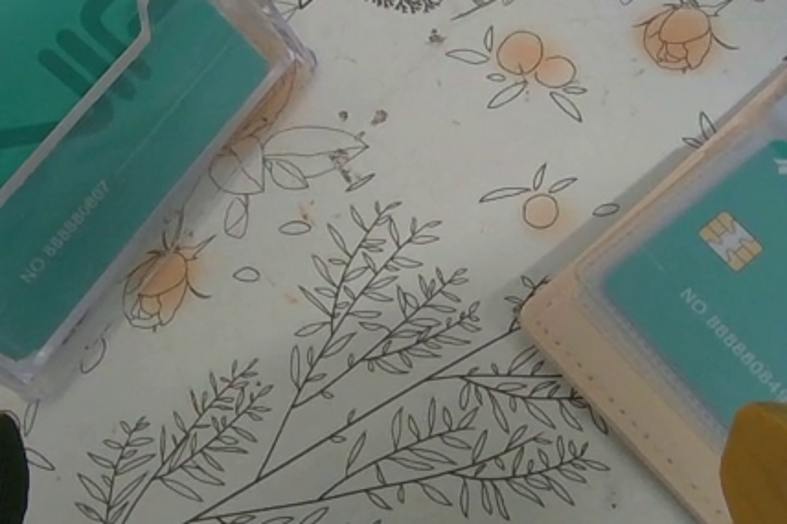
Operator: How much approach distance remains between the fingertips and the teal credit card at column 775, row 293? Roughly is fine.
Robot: ~0.05 m
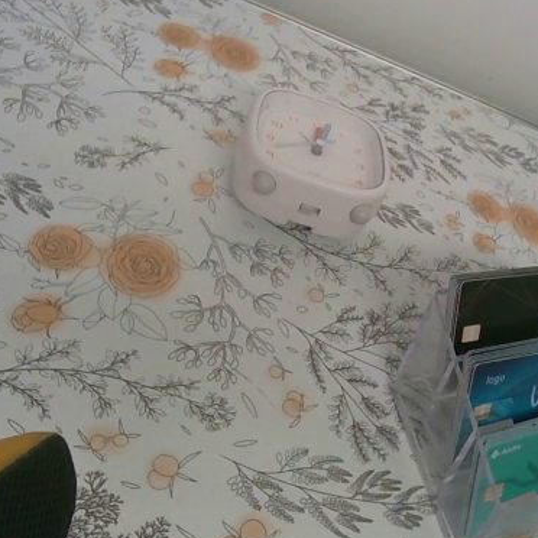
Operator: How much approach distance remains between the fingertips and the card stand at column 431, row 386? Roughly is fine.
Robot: ~0.16 m
